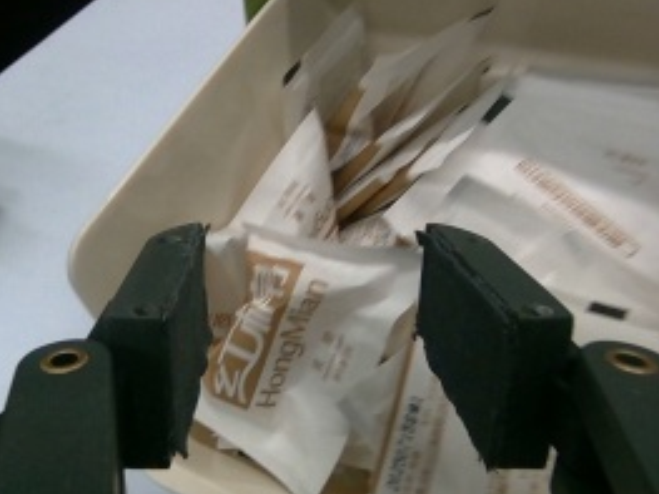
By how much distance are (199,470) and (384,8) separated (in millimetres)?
149

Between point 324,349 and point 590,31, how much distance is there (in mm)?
117

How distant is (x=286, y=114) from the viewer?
16.6cm

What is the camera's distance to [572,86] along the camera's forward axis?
0.535 ft

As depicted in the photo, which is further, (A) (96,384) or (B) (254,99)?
(B) (254,99)

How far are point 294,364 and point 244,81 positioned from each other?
0.078 metres

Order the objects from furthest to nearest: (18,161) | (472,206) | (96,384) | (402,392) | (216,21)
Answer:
(216,21) → (18,161) → (472,206) → (402,392) → (96,384)

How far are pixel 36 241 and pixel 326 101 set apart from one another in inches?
7.41

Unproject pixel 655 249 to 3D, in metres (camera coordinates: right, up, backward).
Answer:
(0.080, -0.001, -0.144)

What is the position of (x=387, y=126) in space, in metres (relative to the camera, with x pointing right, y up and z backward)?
(0.017, 0.037, -0.171)

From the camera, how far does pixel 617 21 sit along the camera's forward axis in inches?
6.14

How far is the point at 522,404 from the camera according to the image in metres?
0.075

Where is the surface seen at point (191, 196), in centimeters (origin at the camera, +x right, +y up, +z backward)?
(-3.7, 1.3, -14.0)

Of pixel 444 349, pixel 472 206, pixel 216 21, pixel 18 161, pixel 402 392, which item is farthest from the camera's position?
pixel 216 21

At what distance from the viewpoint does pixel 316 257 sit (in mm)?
142

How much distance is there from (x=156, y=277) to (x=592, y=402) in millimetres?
60

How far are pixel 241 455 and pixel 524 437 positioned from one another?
94 millimetres

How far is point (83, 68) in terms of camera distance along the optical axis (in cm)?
37.7

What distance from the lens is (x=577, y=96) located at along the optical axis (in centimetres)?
16.0

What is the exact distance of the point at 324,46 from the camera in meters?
0.171

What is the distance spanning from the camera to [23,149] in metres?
0.325

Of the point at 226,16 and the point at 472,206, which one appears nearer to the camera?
the point at 472,206

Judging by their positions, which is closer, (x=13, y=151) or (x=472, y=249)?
(x=472, y=249)
